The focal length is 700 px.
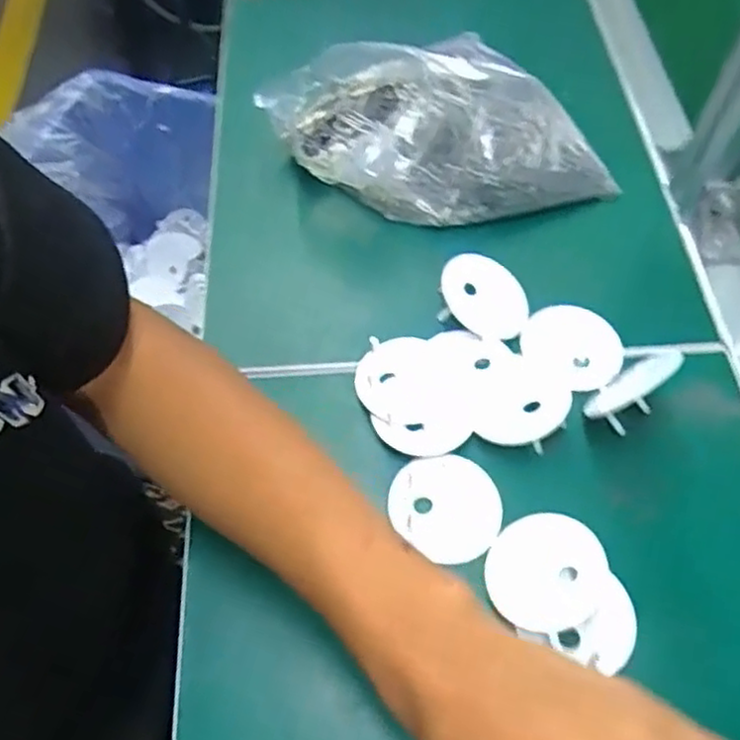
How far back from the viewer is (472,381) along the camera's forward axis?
0.445 meters

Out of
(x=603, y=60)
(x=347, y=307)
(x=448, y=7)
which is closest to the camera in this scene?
(x=347, y=307)

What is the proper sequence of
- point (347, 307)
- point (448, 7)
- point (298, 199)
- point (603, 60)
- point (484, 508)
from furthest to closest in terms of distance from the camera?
point (448, 7), point (603, 60), point (298, 199), point (347, 307), point (484, 508)

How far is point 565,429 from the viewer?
431 millimetres

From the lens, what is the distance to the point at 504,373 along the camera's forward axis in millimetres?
446

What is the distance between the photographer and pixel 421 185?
0.511 metres

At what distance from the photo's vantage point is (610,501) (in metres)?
0.427

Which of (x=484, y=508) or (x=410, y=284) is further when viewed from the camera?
(x=410, y=284)

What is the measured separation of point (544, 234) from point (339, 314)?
6.49 inches

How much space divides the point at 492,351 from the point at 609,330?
8.2 centimetres

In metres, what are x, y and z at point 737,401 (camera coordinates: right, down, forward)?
(0.233, 0.020, 0.446)

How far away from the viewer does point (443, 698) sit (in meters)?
0.262

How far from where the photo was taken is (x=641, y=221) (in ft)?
1.693

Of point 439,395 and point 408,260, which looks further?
point 408,260

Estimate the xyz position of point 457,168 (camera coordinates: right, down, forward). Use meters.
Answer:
(0.062, -0.143, 0.499)

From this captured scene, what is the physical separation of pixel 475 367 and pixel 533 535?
0.373 feet

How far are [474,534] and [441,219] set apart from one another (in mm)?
234

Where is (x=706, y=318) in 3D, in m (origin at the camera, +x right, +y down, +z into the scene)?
(0.227, -0.035, 0.473)

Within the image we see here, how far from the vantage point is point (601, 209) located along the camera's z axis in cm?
52.4

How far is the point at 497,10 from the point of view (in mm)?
695

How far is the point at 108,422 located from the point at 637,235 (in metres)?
0.380

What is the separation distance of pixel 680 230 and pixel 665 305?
6.7 centimetres

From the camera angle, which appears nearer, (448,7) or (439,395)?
(439,395)
